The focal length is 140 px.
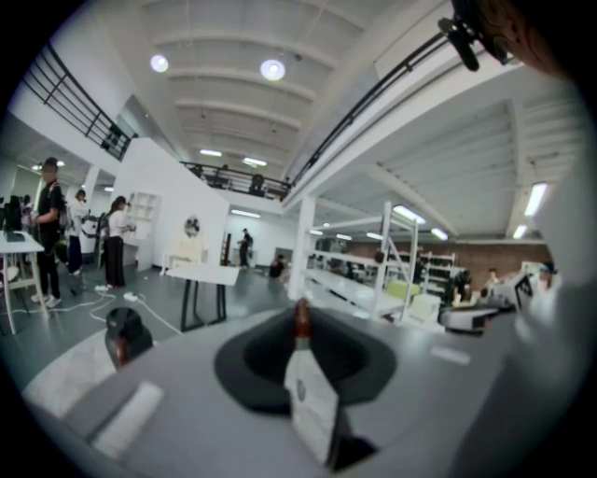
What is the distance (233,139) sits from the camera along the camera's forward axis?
5734 mm

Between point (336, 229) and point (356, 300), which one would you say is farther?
point (336, 229)

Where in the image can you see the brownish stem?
[300,323]

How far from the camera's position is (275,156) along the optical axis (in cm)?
707.6

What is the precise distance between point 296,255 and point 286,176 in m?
5.493

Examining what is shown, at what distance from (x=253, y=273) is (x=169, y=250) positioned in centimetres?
271.7

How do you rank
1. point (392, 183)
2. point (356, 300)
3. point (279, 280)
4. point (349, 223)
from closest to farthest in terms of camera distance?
1. point (356, 300)
2. point (349, 223)
3. point (392, 183)
4. point (279, 280)

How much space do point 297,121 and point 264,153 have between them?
2.811 metres

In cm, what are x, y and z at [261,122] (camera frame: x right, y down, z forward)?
(-157.7, -485.1, 476.5)

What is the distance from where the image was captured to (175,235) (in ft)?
9.019

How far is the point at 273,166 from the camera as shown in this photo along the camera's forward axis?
806.0 cm

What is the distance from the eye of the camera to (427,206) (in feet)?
7.938

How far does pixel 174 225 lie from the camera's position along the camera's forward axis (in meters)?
2.746

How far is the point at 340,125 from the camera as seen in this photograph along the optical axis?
2.219 m

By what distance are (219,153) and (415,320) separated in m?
9.390

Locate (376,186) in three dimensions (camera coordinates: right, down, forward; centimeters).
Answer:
(155.1, -106.9, 253.6)

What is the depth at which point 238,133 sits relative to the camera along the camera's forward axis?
5.241 meters

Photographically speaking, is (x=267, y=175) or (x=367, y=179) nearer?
(x=367, y=179)
